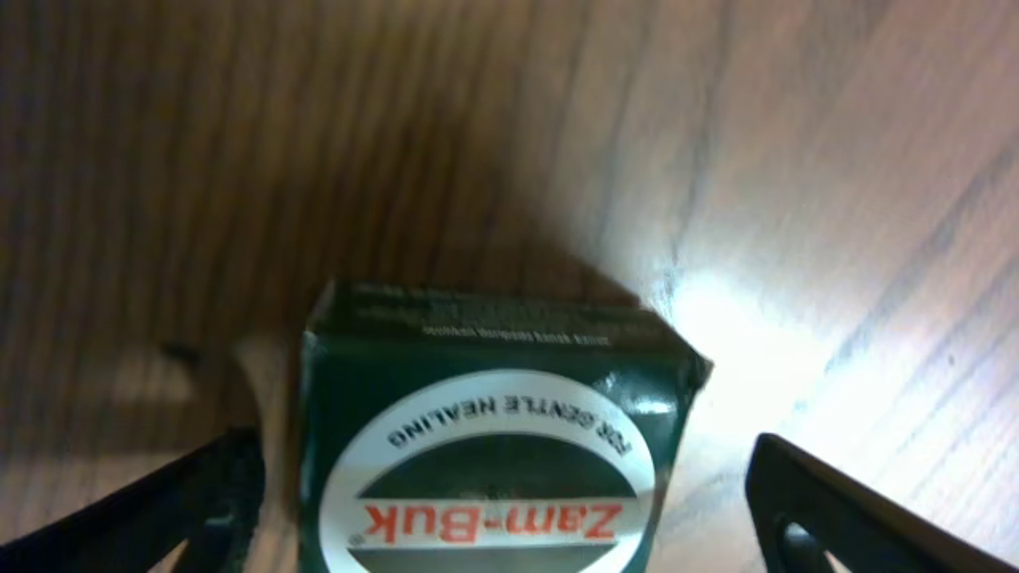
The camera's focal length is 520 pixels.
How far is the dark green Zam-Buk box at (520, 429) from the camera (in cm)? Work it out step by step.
Physical size ≈ 5.9 cm
Endpoints: (304, 427), (680, 431)
Size in pixels = sqrt((680 - 304)^2 + (431 - 427)^2) = 376 px
Distance = focal length * physical size / size in pixels = 520 * 5.9 / 376 = 8.2 cm
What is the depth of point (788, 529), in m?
0.081
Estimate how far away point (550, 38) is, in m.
0.088
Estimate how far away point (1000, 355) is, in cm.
12.9
